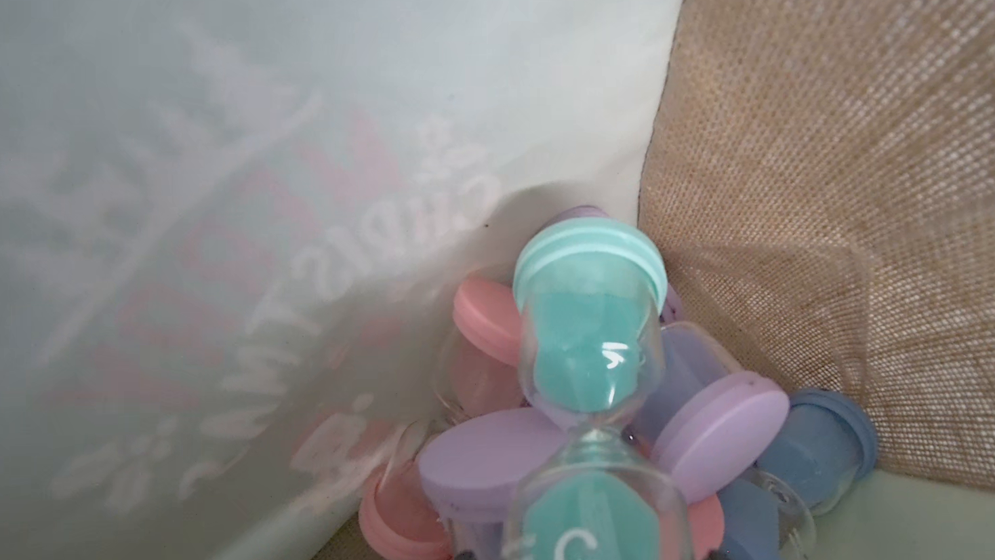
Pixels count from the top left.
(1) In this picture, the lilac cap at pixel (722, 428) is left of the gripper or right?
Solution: Right.
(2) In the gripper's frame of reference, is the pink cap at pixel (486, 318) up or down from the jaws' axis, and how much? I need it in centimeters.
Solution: 2.1 cm up.
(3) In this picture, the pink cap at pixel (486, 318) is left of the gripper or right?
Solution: Left.
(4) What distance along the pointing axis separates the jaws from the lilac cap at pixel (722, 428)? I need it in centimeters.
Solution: Approx. 3.1 cm.
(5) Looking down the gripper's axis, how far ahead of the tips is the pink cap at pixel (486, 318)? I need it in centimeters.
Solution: Approx. 5.7 cm.
